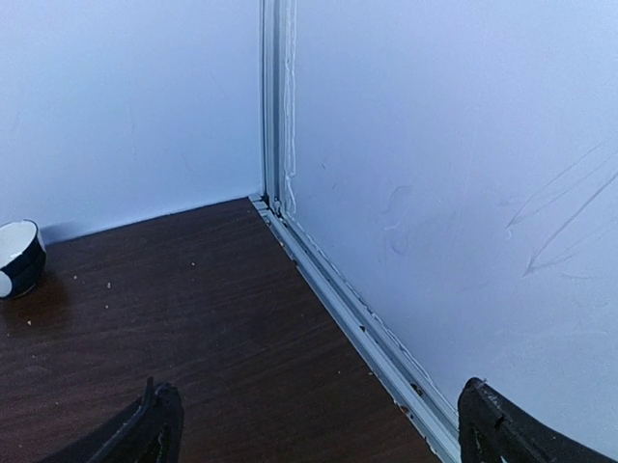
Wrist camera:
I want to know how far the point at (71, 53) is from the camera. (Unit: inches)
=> 11.7 inches.
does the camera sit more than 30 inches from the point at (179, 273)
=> No
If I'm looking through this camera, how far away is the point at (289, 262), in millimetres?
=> The point at (289, 262) sits about 382 millimetres away.
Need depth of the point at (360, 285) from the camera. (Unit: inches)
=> I'd say 15.2 inches.
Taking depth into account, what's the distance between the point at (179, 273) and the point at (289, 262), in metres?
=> I get 0.131 metres.
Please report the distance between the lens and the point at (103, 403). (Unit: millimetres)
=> Around 210 millimetres.
